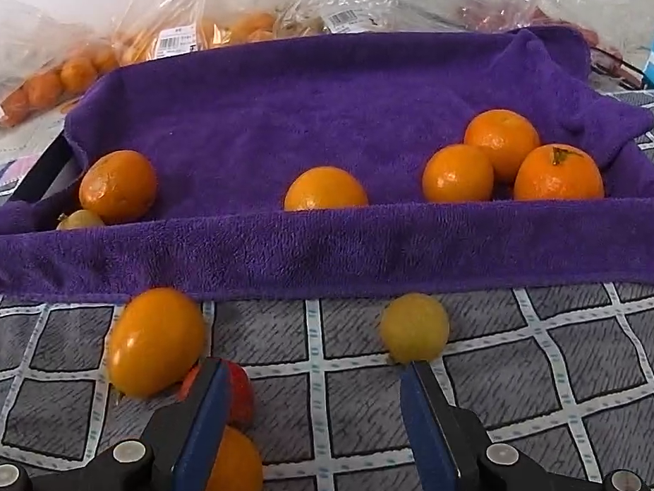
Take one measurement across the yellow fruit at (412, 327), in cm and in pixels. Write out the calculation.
Real size ~ 2.4 cm
Edge pixels: (377, 332), (449, 323)
Apparent size = sqrt((449 - 377)**2 + (332 - 323)**2) = 73 px
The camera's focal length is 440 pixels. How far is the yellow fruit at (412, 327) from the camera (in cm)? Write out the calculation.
Depth = focal length * real size / apparent size = 440 * 2.4 / 73 = 14.5 cm
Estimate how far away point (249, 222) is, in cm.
15.1
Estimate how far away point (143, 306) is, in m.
0.14
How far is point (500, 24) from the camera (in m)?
0.31
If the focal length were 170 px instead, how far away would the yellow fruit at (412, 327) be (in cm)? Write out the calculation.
Depth = focal length * real size / apparent size = 170 * 2.4 / 73 = 5.6 cm
